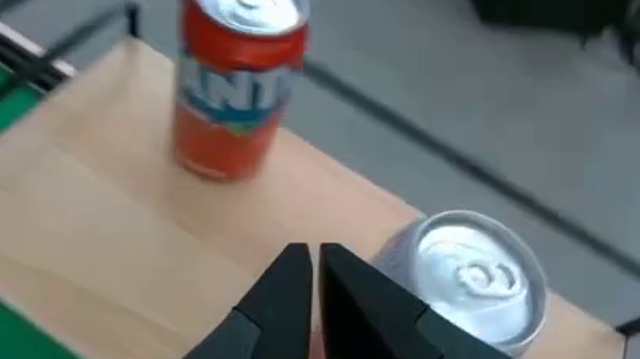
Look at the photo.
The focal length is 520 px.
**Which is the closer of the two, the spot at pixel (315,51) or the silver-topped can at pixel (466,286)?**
the silver-topped can at pixel (466,286)

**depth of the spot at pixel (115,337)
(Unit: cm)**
26.0 centimeters

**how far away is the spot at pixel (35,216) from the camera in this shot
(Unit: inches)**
11.0 inches

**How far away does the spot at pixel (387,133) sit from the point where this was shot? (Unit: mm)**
1772 millimeters

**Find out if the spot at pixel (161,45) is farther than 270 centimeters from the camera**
no

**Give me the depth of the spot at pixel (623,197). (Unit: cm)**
195.3 centimeters

